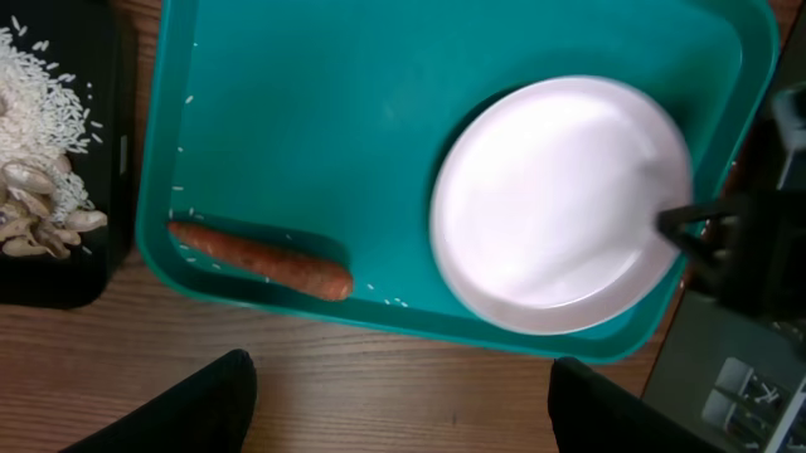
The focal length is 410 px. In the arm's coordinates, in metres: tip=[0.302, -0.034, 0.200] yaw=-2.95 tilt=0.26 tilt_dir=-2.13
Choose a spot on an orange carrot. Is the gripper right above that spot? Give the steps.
Orange carrot: at (309, 274)
Spot straight below the gripper: (351, 199)
Gap right in the picture ~ -0.030 m
Gap up in the picture ~ -0.046 m
Picture right, in the arm's axes = (cos(yaw), sin(yaw)) = (cos(-2.95), sin(-2.95)) = (-0.982, -0.190)
Picture up, in the arm's axes = (-sin(yaw), cos(yaw)) = (0.190, -0.982)
Move = gap right * picture right + gap up * picture up = -0.030 * (-0.982, -0.190) + (-0.046) * (0.190, -0.982) = (0.021, 0.051) m
Target = tip + move = (0.302, -0.034) + (0.021, 0.051) = (0.323, 0.017) m
Length of the move = sqrt(0.021**2 + 0.051**2) = 0.055 m
Lined up (within 0.02 m)? 0.055 >= 0.02, so no
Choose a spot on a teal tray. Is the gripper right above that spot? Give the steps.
Teal tray: at (340, 87)
Spot straight below the gripper: (351, 199)
Gap right in the picture ~ -0.006 m
Gap up in the picture ~ 0.075 m
Picture right, in the arm's axes = (cos(yaw), sin(yaw)) = (cos(-2.95), sin(-2.95)) = (-0.982, -0.190)
Picture up, in the arm's axes = (-sin(yaw), cos(yaw)) = (0.190, -0.982)
Move = gap right * picture right + gap up * picture up = -0.006 * (-0.982, -0.190) + 0.075 * (0.190, -0.982) = (0.020, -0.073) m
Target = tip + move = (0.302, -0.034) + (0.020, -0.073) = (0.322, -0.107) m
Length of the move = sqrt(0.020**2 + (-0.073)**2) = 0.076 m
Lined up (within 0.02 m)? 0.076 >= 0.02, so no
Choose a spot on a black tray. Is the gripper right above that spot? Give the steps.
Black tray: at (91, 35)
Spot straight below the gripper: (351, 199)
Gap right in the picture ~ -0.149 m
Gap up in the picture ~ 0.102 m
Picture right, in the arm's axes = (cos(yaw), sin(yaw)) = (cos(-2.95), sin(-2.95)) = (-0.982, -0.190)
Picture up, in the arm's axes = (-sin(yaw), cos(yaw)) = (0.190, -0.982)
Move = gap right * picture right + gap up * picture up = -0.149 * (-0.982, -0.190) + 0.102 * (0.190, -0.982) = (0.166, -0.072) m
Target = tip + move = (0.302, -0.034) + (0.166, -0.072) = (0.468, -0.106) m
Length of the move = sqrt(0.166**2 + (-0.072)**2) = 0.181 m
Lined up (within 0.02 m)? 0.181 >= 0.02, so no
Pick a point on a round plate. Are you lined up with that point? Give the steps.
Round plate: at (567, 167)
Spot straight below the gripper: (351, 199)
Gap right in the picture ~ 0.160 m
Gap up in the picture ~ 0.022 m
Picture right, in the arm's axes = (cos(yaw), sin(yaw)) = (cos(-2.95), sin(-2.95)) = (-0.982, -0.190)
Picture up, in the arm's axes = (-sin(yaw), cos(yaw)) = (0.190, -0.982)
Move = gap right * picture right + gap up * picture up = 0.160 * (-0.982, -0.190) + 0.022 * (0.190, -0.982) = (-0.153, -0.052) m
Target = tip + move = (0.302, -0.034) + (-0.153, -0.052) = (0.149, -0.086) m
Length of the move = sqrt((-0.153)**2 + (-0.052)**2) = 0.162 m
Lined up (within 0.02 m)? 0.162 >= 0.02, so no
